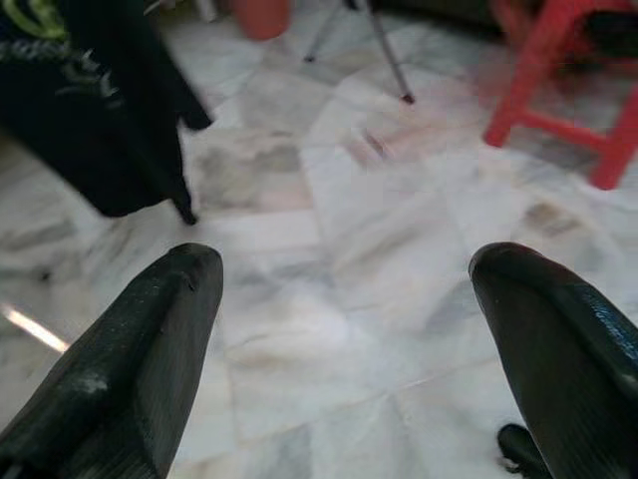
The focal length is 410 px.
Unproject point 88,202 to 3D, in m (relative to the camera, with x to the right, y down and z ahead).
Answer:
(-0.525, -0.083, 0.908)

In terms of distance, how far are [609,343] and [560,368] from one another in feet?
0.03

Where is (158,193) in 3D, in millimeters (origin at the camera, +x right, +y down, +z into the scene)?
(-352, -99, 870)

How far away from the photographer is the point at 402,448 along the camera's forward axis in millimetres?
747

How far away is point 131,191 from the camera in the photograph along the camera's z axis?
0.87m

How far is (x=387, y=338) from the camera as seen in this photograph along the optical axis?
85.5cm

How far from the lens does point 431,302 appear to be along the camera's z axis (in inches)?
34.68

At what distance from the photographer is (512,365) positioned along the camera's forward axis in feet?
0.28

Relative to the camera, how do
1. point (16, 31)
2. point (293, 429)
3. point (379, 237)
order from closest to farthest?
1. point (16, 31)
2. point (293, 429)
3. point (379, 237)

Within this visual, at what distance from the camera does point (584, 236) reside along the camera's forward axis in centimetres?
90.8

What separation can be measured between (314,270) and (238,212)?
0.28 meters

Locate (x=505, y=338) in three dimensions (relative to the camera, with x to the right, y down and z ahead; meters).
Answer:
(0.040, 0.022, 0.088)

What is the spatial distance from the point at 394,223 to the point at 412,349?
1.011 feet

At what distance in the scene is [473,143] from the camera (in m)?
1.08

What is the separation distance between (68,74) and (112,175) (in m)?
0.24

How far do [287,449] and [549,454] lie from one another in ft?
2.61

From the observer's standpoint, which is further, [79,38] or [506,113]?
[506,113]

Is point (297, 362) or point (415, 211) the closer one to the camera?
point (297, 362)

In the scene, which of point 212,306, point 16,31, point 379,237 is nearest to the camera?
point 212,306

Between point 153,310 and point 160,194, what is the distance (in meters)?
0.86

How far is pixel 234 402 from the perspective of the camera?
83.2cm

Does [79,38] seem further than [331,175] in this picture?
No

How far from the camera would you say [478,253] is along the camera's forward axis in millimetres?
102
